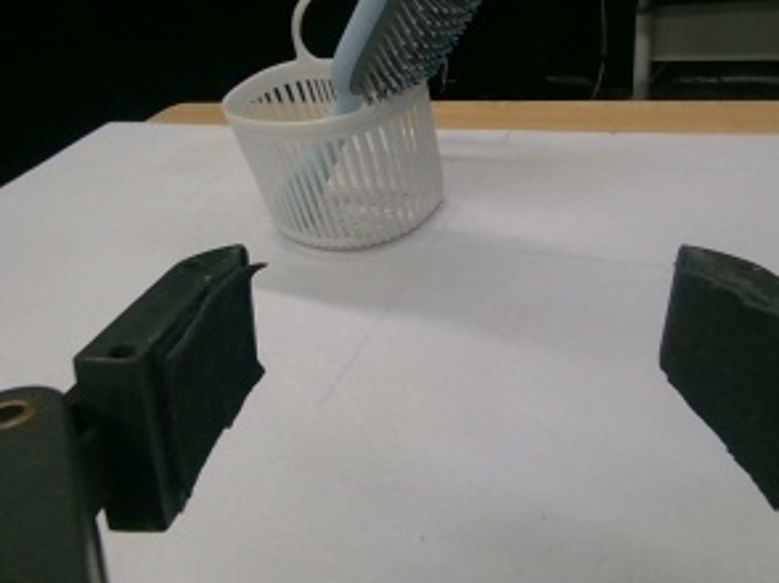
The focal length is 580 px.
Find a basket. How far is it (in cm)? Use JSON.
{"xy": [345, 168], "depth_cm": 32.9}
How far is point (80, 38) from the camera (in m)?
1.321
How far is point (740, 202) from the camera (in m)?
0.330
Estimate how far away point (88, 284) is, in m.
0.408
